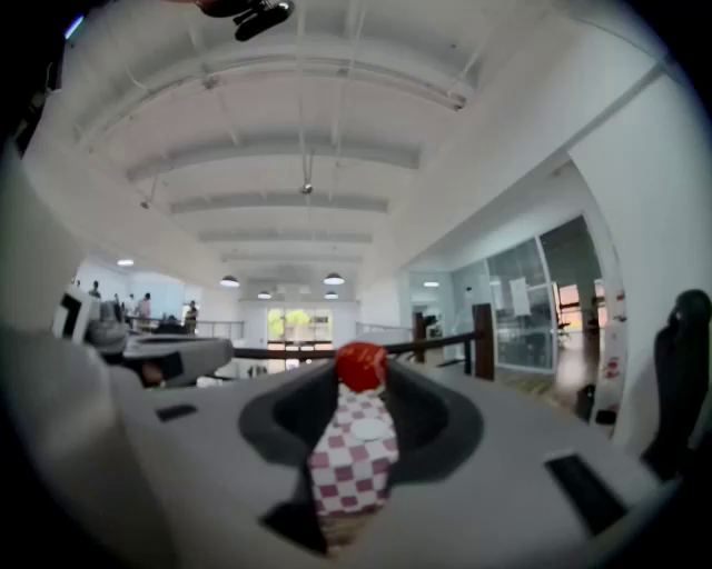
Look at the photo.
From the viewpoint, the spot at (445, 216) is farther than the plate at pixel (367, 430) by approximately 1.3 m.
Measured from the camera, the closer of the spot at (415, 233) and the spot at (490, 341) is the spot at (490, 341).
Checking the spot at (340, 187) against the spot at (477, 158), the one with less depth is the spot at (477, 158).
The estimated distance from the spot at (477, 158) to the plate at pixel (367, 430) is 2.3 m.
